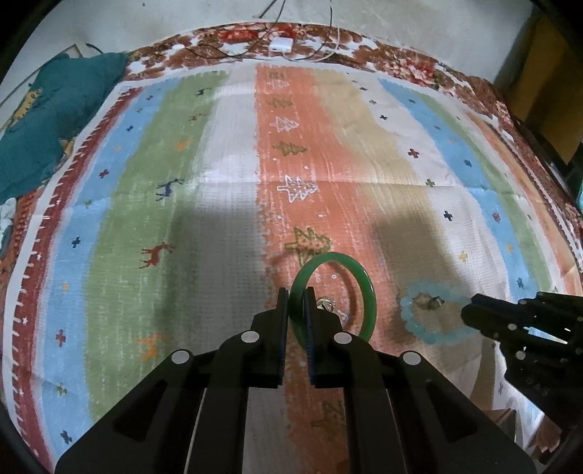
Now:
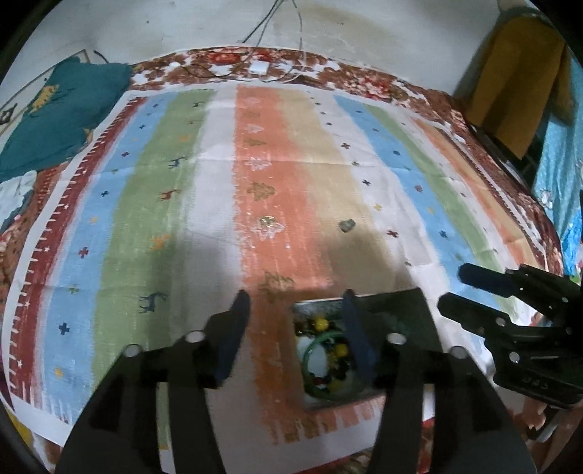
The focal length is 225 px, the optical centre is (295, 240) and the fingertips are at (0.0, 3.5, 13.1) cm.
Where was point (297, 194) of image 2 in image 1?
[364, 249]
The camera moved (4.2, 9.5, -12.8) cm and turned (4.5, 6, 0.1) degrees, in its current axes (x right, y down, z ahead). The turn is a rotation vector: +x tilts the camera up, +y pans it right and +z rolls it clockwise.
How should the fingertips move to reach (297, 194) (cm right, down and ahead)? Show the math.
Match in image 1: (364, 249)
Lens distortion: small
With the camera's turn undone = (364, 249) rotated by (-4.5, -6, -0.1) degrees = (339, 266)
Shift in y = 266 - 194 = 72 px
Pixels from centre = 266 - 240 = 26 px
Depth = (focal length * move down - pixels from centre * move ahead) / shift = (225 * 9.5 - 26 * (-12.8)) / 72 = (2137.5 - (-332.8)) / 72 = 2470.3 / 72 = 34.3 cm
Right of the camera = (x - centre x) * depth / focal length = (297 - 295) * 34.3 / 225 = 0.3 cm
Down from the camera = (y - centre y) * depth / focal length = (194 - 240) * 34.3 / 225 = -7.0 cm
Offset = (right, down, depth) - fingertips = (0.3, -7.0, 34.3) - (0.0, 3.5, 13.1) = (0.3, -10.5, 21.2) cm
Between the fingers? no
